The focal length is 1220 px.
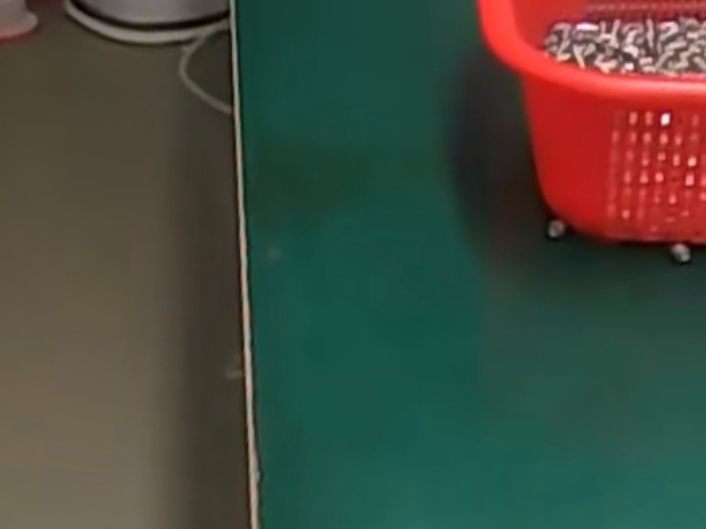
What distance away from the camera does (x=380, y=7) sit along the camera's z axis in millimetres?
897

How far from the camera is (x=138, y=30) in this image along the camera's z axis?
2672 mm

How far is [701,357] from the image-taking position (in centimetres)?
36.9

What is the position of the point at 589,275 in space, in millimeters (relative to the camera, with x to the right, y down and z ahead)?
(80, 4, 404)

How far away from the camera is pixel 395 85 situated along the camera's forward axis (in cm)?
92.2

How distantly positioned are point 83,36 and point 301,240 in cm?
249.6

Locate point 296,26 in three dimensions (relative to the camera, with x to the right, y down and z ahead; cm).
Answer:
(-4.2, -18.6, 97.1)

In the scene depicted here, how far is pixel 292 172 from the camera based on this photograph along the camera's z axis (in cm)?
47.7

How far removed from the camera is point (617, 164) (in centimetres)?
38.9

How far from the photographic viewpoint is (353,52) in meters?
0.936

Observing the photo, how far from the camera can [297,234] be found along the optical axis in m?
0.437

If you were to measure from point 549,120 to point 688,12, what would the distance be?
0.186 meters

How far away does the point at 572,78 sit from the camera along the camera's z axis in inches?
14.24

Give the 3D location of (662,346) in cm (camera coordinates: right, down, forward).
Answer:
(9.8, 2.6, 37.5)
